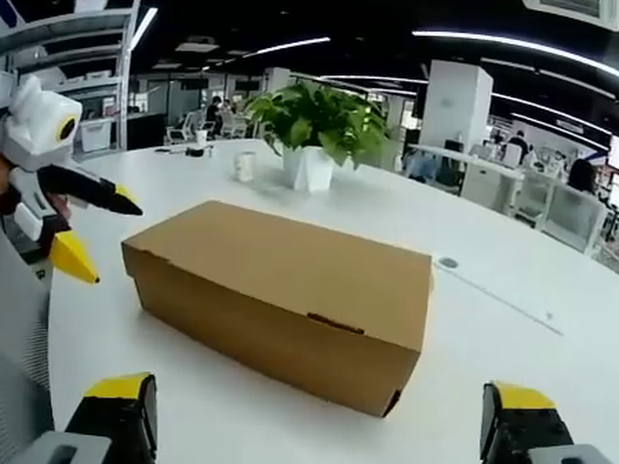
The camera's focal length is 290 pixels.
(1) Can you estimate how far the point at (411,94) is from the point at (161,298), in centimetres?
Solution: Roughly 663.6 cm in a straight line.
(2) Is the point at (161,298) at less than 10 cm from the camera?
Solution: No.
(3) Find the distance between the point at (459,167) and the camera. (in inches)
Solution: It's about 150.9 in away.
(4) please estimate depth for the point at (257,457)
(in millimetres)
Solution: The depth is 163 mm.
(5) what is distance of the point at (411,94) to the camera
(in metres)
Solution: Looks like 5.623 m.
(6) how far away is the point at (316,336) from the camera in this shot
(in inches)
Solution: Roughly 7.6 in.
